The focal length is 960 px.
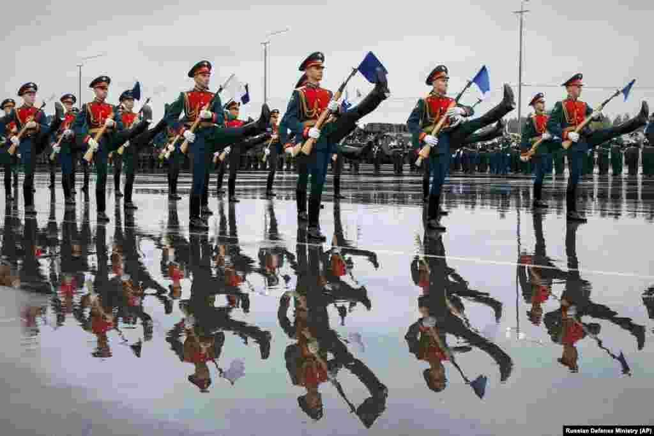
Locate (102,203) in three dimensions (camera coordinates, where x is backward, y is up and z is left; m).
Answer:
(-15.16, 0.23, 3.53)

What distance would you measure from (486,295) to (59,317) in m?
3.11

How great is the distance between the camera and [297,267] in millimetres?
8930

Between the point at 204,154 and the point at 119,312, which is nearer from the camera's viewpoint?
the point at 119,312

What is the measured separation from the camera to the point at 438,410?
4.24 m

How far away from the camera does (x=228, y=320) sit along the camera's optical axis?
623 cm

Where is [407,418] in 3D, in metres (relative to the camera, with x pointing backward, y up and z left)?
(-4.13, -0.86, -0.34)

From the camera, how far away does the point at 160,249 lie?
34.4 ft

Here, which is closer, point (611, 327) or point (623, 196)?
point (611, 327)

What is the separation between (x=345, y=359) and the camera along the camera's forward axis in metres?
5.17

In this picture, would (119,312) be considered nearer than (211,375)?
No

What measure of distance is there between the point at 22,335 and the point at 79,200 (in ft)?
49.7

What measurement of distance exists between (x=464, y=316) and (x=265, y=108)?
6.16 m

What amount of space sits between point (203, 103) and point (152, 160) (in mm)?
42210

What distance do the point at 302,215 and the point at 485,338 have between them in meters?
8.83

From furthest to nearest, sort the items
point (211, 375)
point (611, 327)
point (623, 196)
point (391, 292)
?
point (623, 196)
point (391, 292)
point (611, 327)
point (211, 375)

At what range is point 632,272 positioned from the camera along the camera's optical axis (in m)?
8.58

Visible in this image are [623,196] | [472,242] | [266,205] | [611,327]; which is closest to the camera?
[611,327]

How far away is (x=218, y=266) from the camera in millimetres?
8984

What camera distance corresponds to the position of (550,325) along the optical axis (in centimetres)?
603

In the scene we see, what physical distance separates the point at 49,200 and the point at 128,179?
2778 millimetres

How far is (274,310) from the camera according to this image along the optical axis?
6613 millimetres

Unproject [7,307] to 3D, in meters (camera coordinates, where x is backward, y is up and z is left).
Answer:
(-6.68, -0.62, 2.21)
